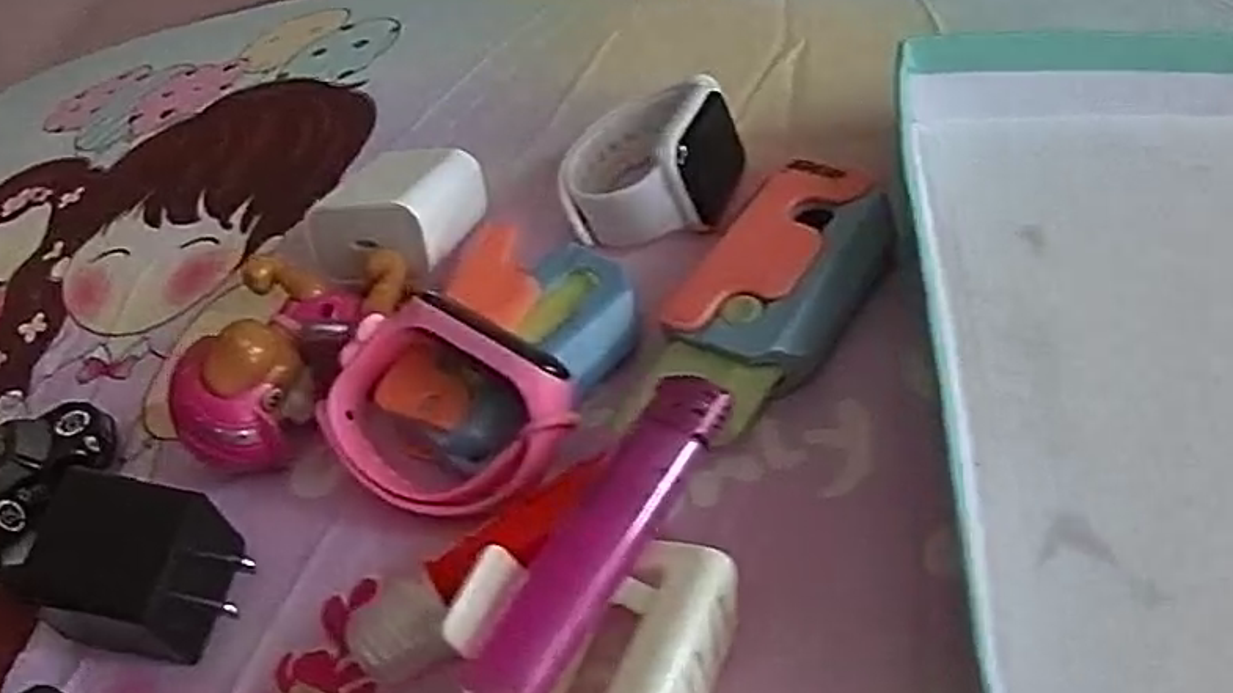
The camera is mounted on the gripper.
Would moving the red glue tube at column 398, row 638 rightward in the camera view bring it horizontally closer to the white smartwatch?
Yes.
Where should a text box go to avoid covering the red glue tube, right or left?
Right.
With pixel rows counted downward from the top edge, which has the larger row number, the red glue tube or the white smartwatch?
The red glue tube.
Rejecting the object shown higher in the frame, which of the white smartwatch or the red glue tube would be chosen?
The red glue tube.
